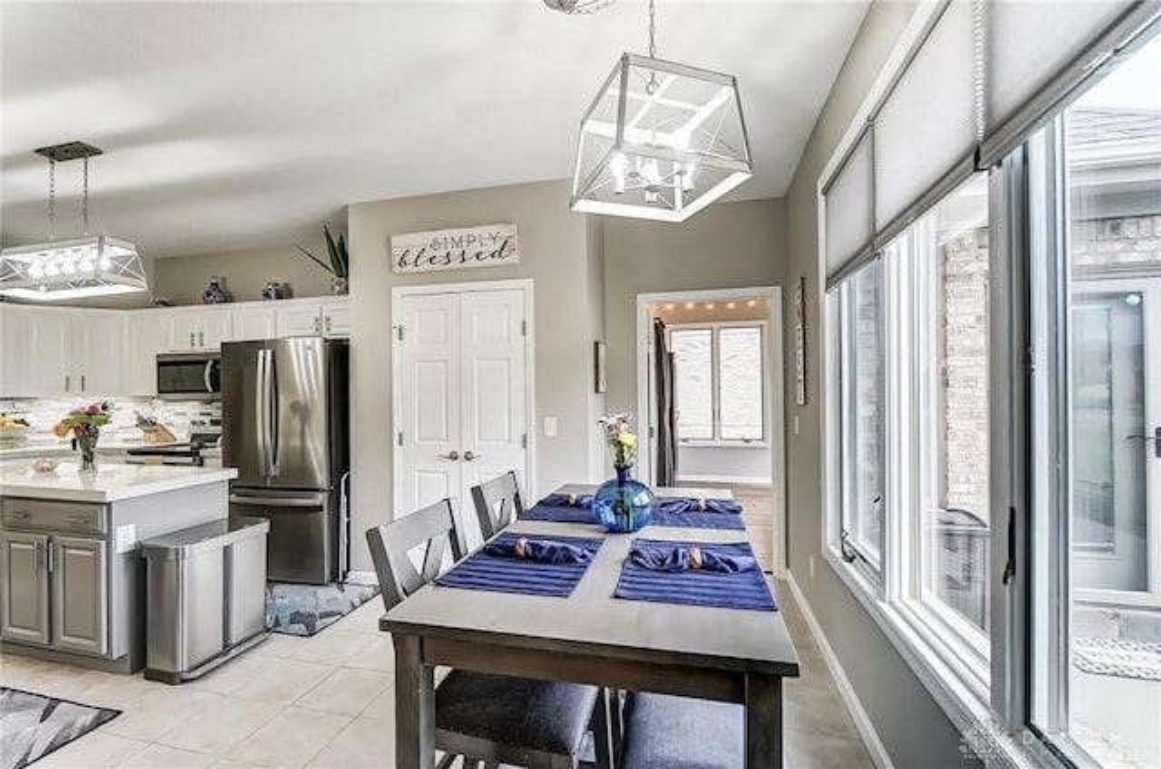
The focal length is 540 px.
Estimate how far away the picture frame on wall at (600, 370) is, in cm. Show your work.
Edges: (599, 340), (600, 393)
Actual size ≈ 37.6 cm
Size in pixels = √((600 - 599)² + (393 - 340)²) = 53 px
Distance = focal length · actual size / size in pixels = 540 · 37.6 / 53 = 383.1 cm
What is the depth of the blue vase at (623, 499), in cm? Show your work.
Edges: (623, 465), (623, 533)
Actual size ≈ 24.5 cm
Size in pixels = 533 - 465 = 68 px
Distance = focal length · actual size / size in pixels = 540 · 24.5 / 68 = 194.6 cm
